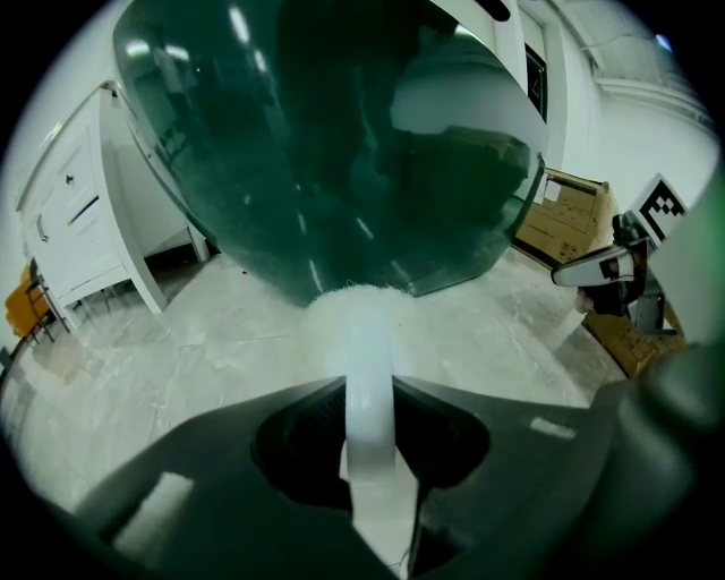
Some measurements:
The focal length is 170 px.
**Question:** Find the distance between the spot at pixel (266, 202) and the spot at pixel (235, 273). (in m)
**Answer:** 0.533 m.

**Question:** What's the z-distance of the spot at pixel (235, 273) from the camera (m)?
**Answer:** 0.551 m.

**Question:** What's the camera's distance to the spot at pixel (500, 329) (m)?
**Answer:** 0.358 m.

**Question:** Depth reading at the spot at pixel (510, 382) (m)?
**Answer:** 0.248 m.

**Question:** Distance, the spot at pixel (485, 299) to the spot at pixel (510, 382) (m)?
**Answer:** 0.267 m.

